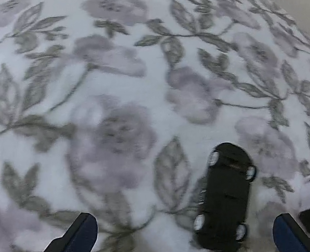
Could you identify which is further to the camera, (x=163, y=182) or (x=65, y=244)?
(x=163, y=182)

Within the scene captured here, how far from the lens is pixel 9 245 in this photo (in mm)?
107

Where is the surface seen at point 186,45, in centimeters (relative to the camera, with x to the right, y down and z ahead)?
(2.9, -8.1, 20.7)

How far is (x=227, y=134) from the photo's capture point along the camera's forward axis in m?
0.17

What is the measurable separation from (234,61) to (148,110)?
0.375 feet

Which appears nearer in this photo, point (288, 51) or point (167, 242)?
point (167, 242)

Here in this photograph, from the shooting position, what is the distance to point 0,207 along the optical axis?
0.12 m

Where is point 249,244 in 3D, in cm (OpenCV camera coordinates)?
(7.1, 9.1, 14.0)

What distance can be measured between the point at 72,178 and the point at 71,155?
0.62 inches

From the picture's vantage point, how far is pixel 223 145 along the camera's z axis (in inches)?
5.80

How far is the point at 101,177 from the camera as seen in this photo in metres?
0.14

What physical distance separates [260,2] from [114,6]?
248 millimetres

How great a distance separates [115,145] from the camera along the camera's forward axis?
151 mm

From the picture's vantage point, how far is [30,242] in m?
0.11

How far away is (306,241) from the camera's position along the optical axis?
0.219 ft

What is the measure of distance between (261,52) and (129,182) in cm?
21.5
